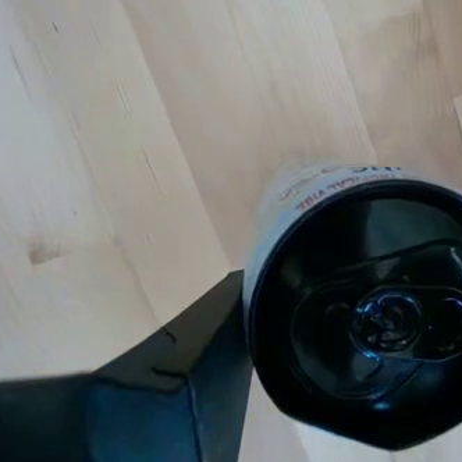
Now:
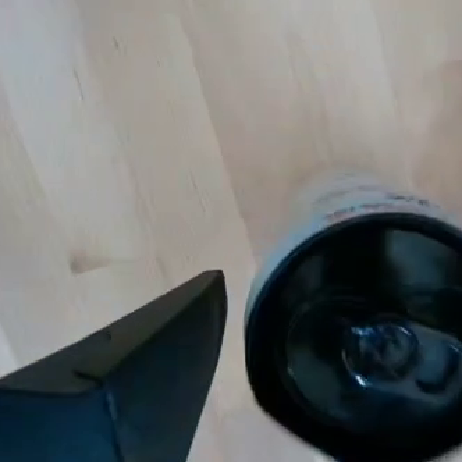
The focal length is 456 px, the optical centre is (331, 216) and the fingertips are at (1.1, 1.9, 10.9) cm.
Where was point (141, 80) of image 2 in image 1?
[84, 62]
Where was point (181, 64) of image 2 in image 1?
[124, 42]
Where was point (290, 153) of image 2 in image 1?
[244, 128]
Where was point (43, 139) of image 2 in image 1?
out of view
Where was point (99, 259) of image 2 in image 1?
[58, 249]
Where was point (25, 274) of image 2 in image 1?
out of view
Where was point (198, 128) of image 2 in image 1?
[147, 108]
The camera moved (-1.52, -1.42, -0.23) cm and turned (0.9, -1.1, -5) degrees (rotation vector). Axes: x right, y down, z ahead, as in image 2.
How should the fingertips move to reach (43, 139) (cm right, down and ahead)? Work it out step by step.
Same point in image 1: out of view, so can't triangulate
Estimated depth ≈ 22.6 cm
Right of the camera = (x - centre x) × depth / focal length = (43 - 331) × 22.6 / 456 = -14.3 cm
Down from the camera = (y - centre y) × depth / focal length = (139 - 216) × 22.6 / 456 = -3.8 cm
From the fingertips = (right, down, depth) - fingertips = (-14.3, -3.8, 22.6) - (1.1, 1.9, 10.9) = (-15.4, -5.7, 11.7) cm
Between the fingers? no
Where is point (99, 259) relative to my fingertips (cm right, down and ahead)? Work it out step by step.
Same point in image 1: (58, 249)
Lens distortion: small
With the camera's turn undone = (58, 249) rotated by (-0.9, 1.1, 5) degrees = (67, 232)
Shift in x = 67 - 99 = -32 px
Pixels from centre = 67 - 331 = -264 px
Depth = (focal length × move right - pixels from centre × move ahead) / shift = (456 × (-1.52) - (-264) × (-0.23)) / (-32) = (-693.12 - 60.72) / (-32) = -753.84 / (-32) = 23.6 cm
Right of the camera = (x - centre x) × depth / focal length = (99 - 331) × 23.6 / 456 = -12.0 cm
Down from the camera = (y - centre y) × depth / focal length = (259 - 216) × 23.6 / 456 = 2.2 cm
From the fingertips = (right, down, depth) - fingertips = (-12.0, 2.2, 23.6) - (1.1, 1.9, 10.9) = (-13.1, 0.3, 12.7) cm
Between the fingers? no
